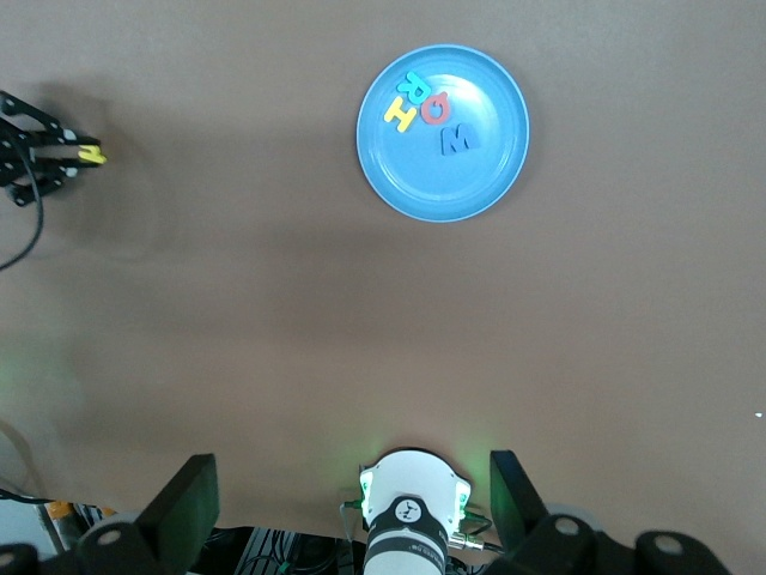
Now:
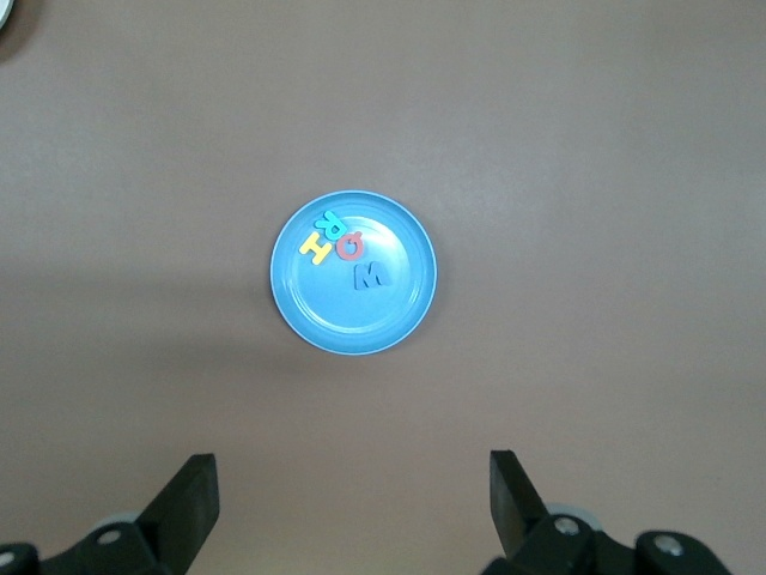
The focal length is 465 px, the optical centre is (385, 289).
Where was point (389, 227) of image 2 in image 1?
[477, 83]
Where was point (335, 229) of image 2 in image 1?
[419, 91]
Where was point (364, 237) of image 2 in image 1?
[450, 98]
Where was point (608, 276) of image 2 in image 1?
[742, 119]
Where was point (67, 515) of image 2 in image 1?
[217, 358]
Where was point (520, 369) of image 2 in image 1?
[620, 231]
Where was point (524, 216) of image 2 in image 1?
[638, 53]
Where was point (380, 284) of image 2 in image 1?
[468, 147]
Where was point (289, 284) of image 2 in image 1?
[375, 154]
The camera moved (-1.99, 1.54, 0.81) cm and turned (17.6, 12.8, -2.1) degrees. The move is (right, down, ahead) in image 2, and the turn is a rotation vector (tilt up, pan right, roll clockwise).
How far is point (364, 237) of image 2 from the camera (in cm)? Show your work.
In image 1: (450, 98)
Lens distortion: small
Without the rotation = (450, 98) rotated by (-17.6, -12.8, 2.1) degrees = (348, 252)
Shift in x = 348 − 364 = -16 px
Pixels from centre = 348 − 385 = -37 px
Depth = (focal length × move right − pixels from centre × move ahead) / shift = (465 × (-1.99) − (-37) × 0.81) / (-16) = (-925.35 − (-29.97)) / (-16) = -895.38 / (-16) = 56.0 cm
